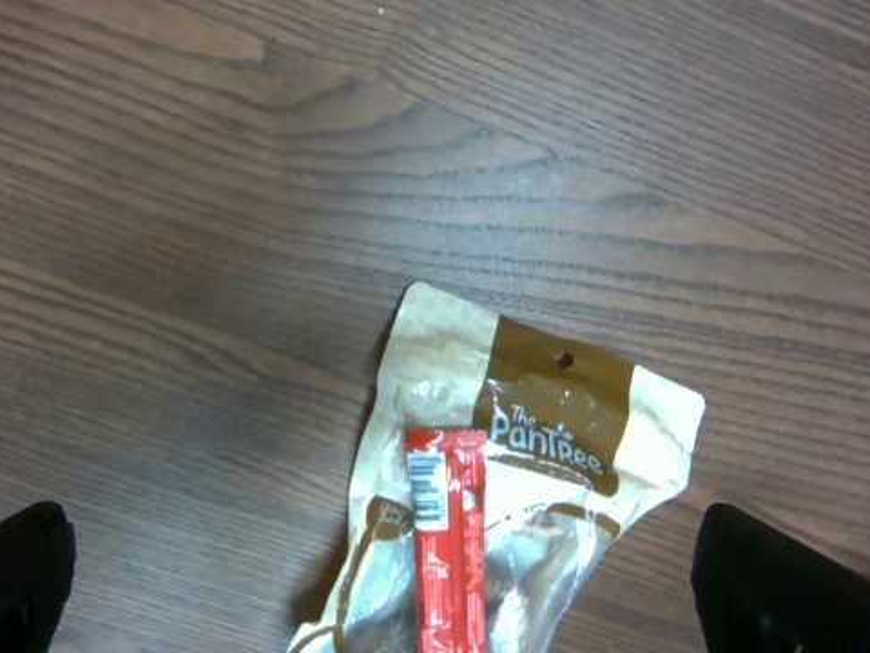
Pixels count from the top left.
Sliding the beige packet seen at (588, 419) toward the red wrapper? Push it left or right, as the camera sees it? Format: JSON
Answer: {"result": "left"}
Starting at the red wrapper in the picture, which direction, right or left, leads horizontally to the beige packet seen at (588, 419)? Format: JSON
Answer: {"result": "right"}
